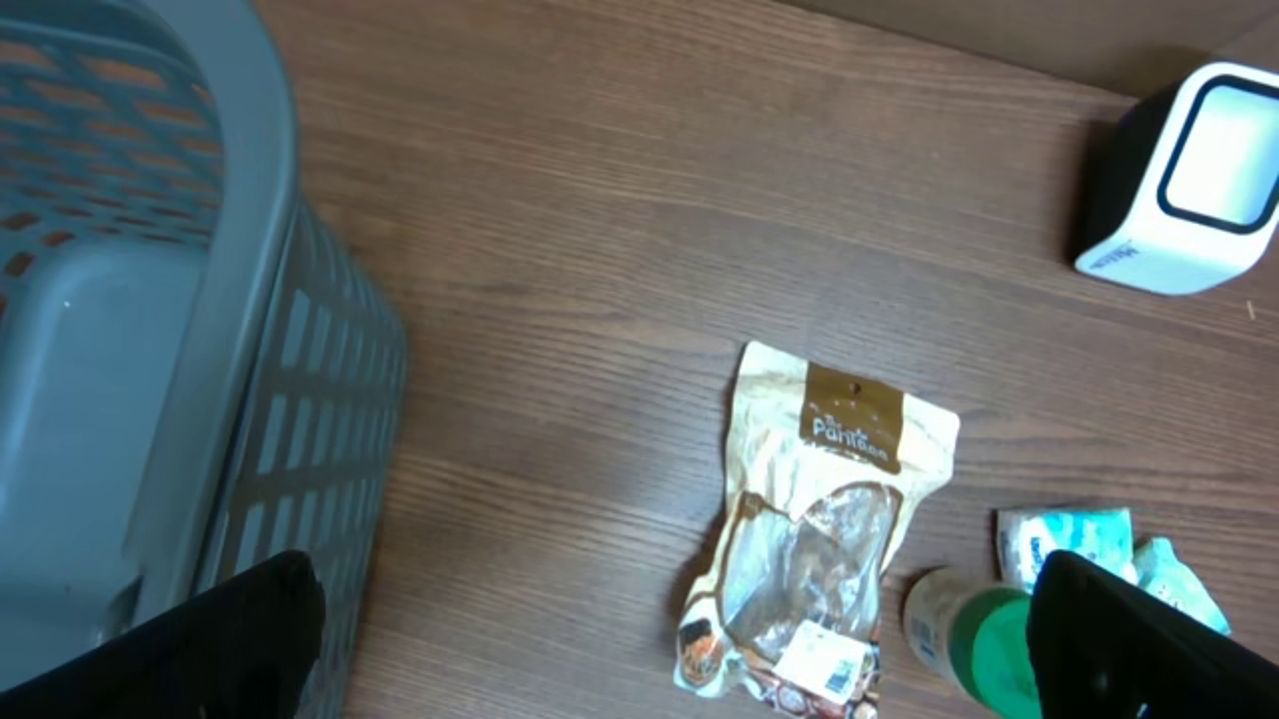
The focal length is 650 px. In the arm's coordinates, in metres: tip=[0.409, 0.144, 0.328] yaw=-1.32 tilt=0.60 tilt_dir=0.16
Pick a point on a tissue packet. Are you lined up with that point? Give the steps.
Tissue packet: at (1090, 532)
Where the gripper would land if lowered straight down: (607, 485)
Offset right in the picture: about 0.304 m
Offset up in the picture: about -0.024 m
Picture right, in the arm's axes = (cos(yaw), sin(yaw)) = (cos(-1.32), sin(-1.32)) = (0.248, -0.969)
Picture up, in the arm's axes = (-sin(yaw), cos(yaw)) = (0.969, 0.248)
Move = offset right * picture right + offset up * picture up = 0.304 * (0.248, -0.969) + (-0.024) * (0.969, 0.248) = (0.052, -0.301) m
Target = tip + move = (0.409, 0.144) + (0.052, -0.301) = (0.461, -0.157) m
Distance to move = sqrt(0.052^2 + (-0.301)^2) = 0.305 m
Lined up (within 0.02 m)? 0.305 >= 0.02, so no
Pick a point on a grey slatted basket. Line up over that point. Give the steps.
Grey slatted basket: at (202, 332)
Where the gripper would land if lowered straight down: (607, 485)
Offset right in the picture: about -0.100 m
Offset up in the picture: about 0.047 m
Picture right, in the arm's axes = (cos(yaw), sin(yaw)) = (cos(-1.32), sin(-1.32)) = (0.248, -0.969)
Picture up, in the arm's axes = (-sin(yaw), cos(yaw)) = (0.969, 0.248)
Move = offset right * picture right + offset up * picture up = -0.100 * (0.248, -0.969) + 0.047 * (0.969, 0.248) = (0.021, 0.109) m
Target = tip + move = (0.409, 0.144) + (0.021, 0.109) = (0.430, 0.253) m
Distance to move = sqrt(0.021^2 + 0.109^2) = 0.111 m
Lined up to begin with (within 0.02 m)? 0.111 >= 0.02, so no
